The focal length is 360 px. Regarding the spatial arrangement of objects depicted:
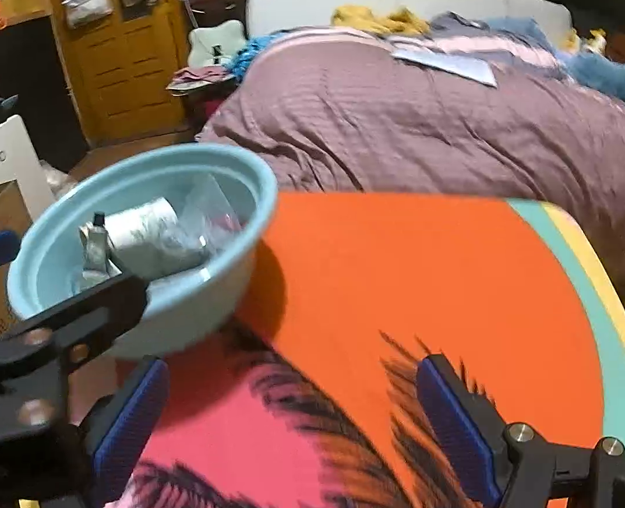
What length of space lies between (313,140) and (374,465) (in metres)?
0.522

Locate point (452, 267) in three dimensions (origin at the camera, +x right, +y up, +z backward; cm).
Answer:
(13.8, -1.3, -33.5)

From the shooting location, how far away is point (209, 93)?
1.771 meters

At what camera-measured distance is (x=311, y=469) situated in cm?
20.4

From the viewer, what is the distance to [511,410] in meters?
0.218

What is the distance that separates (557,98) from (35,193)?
188.6 centimetres

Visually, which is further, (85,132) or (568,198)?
(85,132)

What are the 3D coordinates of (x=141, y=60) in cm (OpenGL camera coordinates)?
(-111.9, 129.3, -193.3)

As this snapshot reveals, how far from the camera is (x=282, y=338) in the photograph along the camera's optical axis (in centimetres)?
28.9

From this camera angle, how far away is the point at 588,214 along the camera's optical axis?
0.576m

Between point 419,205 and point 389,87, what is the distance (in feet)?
1.099

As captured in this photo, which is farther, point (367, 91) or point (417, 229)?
point (367, 91)

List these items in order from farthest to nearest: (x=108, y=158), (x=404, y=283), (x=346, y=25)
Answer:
(x=108, y=158), (x=346, y=25), (x=404, y=283)

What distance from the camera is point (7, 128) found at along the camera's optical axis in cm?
100.8

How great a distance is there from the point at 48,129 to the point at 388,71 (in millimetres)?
2271

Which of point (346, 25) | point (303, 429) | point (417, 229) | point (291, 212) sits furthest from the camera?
point (346, 25)

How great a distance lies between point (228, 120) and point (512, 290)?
64.6 centimetres

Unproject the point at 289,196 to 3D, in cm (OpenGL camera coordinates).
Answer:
(-2.9, 7.3, -45.0)

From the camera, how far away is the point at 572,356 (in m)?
0.241

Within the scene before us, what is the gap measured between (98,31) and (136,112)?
68.7cm

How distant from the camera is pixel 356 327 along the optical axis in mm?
291

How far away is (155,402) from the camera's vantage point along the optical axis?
0.286 feet
